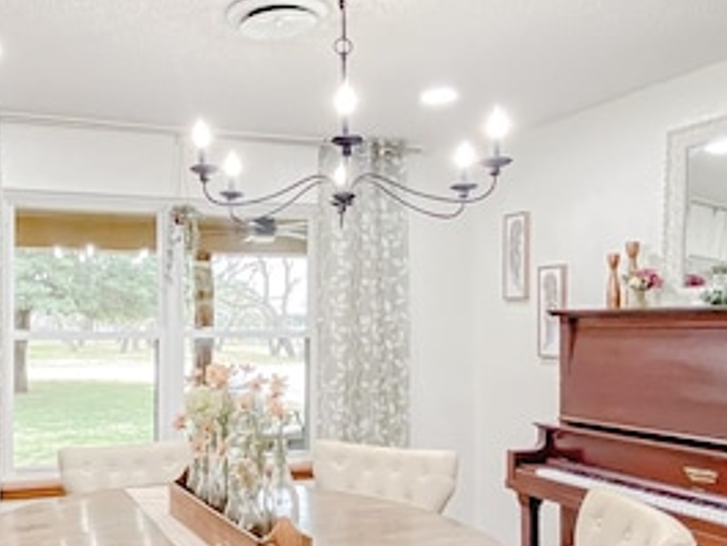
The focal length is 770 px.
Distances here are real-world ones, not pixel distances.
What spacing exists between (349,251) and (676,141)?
1.61m

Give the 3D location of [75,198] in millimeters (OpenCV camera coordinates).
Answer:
(-1534, -391, 3901)

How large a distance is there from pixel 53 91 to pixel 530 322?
2.71 meters

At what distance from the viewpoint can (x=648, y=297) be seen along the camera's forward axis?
3.53 meters

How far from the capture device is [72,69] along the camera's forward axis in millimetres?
3105

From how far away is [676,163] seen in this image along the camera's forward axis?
3.69 m

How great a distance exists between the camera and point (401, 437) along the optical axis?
4435mm

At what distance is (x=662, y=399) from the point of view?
315 centimetres

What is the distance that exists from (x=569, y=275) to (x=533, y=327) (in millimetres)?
350

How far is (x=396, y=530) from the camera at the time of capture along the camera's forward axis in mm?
2254

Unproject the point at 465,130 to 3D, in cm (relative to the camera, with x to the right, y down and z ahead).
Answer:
(49, -74, 442)

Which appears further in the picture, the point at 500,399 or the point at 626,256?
the point at 500,399

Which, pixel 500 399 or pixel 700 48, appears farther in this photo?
pixel 500 399

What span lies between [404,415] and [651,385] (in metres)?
1.57

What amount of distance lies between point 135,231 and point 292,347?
1140 mm

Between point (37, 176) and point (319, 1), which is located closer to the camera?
point (319, 1)

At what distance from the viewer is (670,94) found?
3.77m

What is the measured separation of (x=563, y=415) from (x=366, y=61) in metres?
1.73

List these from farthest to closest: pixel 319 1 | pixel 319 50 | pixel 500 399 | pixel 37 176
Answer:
1. pixel 500 399
2. pixel 37 176
3. pixel 319 50
4. pixel 319 1

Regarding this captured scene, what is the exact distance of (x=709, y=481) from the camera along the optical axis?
9.32 feet

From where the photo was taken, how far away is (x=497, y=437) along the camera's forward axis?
4.54 m

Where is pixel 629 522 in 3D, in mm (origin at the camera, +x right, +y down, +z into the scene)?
(617, 612, 1973)

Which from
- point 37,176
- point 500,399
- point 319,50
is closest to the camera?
point 319,50
